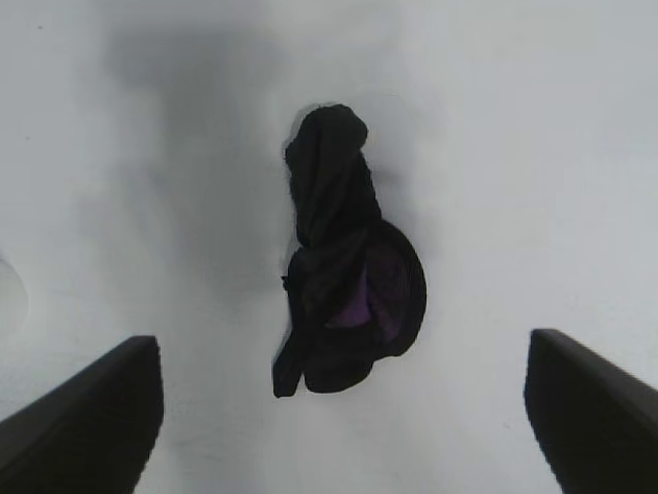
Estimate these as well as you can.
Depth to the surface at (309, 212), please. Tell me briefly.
It's 25.3 centimetres away.
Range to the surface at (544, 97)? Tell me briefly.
It's roughly 24.2 centimetres from the lens.
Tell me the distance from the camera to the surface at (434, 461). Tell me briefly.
Roughly 27.0 centimetres.
